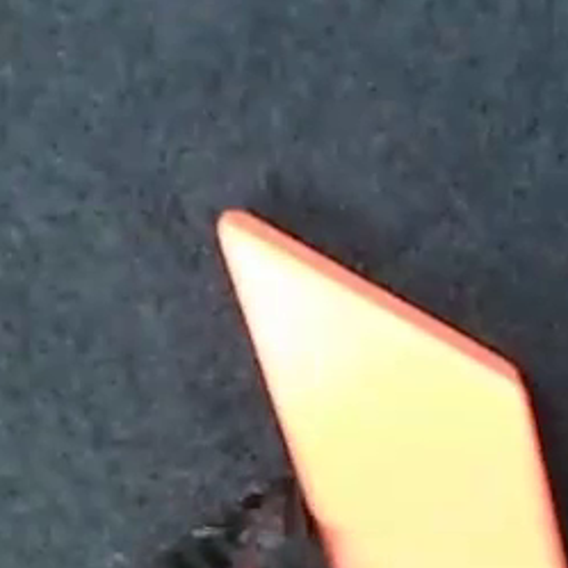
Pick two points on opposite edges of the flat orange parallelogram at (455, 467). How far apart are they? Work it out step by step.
Real size ≈ 2.8 cm
Edge pixels: (313, 515), (536, 440)
Size in pixels = √((536 − 313)² + (515 − 440)²) = 235 px
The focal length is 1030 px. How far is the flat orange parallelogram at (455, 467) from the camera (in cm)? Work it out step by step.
Depth = focal length × real size / size in pixels = 1030 × 2.8 / 235 = 12.3 cm
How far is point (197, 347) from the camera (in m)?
0.116
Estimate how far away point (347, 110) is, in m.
0.106
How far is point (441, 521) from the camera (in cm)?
12.1
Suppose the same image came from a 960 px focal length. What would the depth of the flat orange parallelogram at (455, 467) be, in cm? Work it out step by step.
Depth = focal length × real size / size in pixels = 960 × 2.8 / 235 = 11.4 cm
